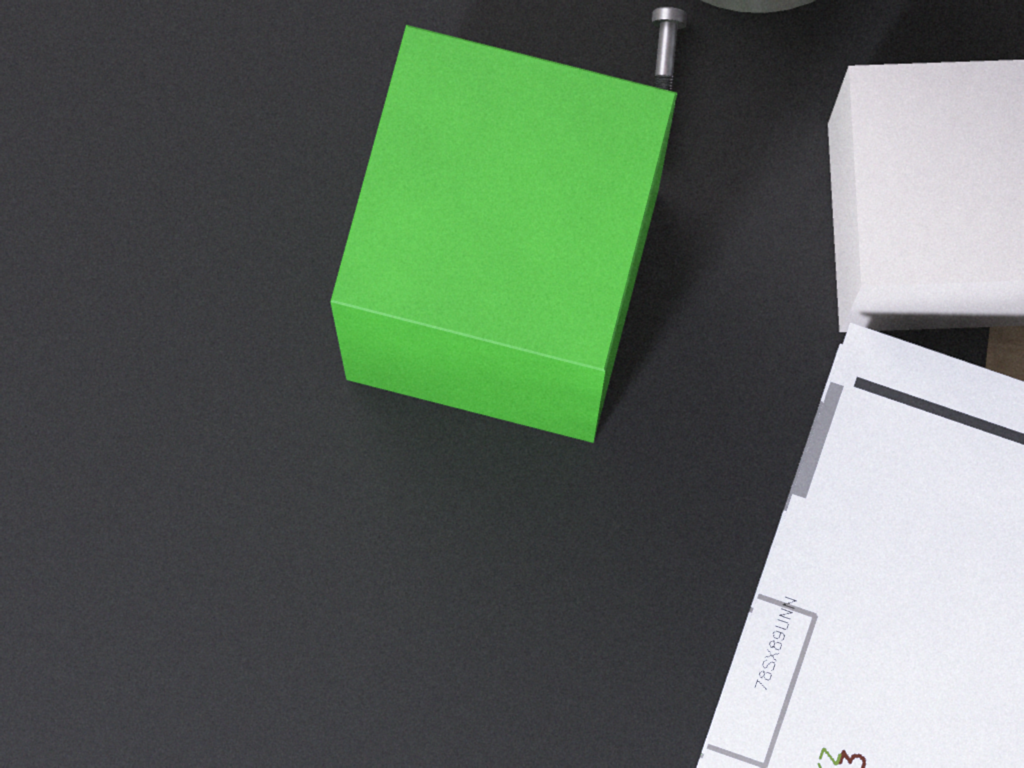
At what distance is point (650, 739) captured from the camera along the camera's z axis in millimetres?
771

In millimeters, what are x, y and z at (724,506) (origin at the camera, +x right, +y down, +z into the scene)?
(46, 26, 780)

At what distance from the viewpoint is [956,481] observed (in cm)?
75.7

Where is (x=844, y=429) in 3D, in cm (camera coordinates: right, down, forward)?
(7.0, 1.0, 75.9)

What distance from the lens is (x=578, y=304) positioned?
705 mm

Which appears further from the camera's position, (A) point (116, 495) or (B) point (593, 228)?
(A) point (116, 495)

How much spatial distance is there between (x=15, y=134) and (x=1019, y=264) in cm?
22.1

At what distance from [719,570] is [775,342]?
52mm

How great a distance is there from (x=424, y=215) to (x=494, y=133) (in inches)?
0.85

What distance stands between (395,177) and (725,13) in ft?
0.401

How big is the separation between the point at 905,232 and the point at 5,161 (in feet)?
0.653

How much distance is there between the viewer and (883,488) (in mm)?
757

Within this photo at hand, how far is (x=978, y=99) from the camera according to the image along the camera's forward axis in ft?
2.456

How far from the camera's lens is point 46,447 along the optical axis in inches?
30.77

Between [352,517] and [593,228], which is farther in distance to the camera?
[352,517]

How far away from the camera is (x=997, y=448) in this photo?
75.9 cm

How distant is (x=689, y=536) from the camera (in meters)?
0.779

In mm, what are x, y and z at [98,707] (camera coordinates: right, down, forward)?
(-88, 69, 771)

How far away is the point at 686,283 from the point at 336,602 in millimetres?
103

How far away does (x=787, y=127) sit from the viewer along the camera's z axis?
0.796 meters

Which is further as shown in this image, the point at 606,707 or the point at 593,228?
the point at 606,707
